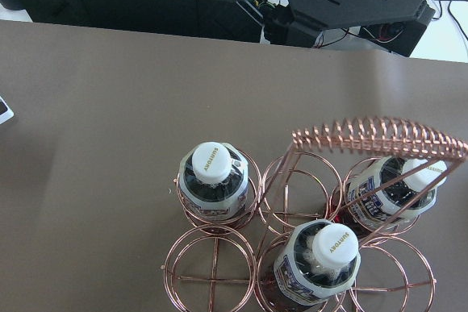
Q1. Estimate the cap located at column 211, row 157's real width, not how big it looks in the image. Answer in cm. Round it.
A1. 3 cm.

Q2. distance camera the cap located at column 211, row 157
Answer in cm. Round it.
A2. 29 cm.

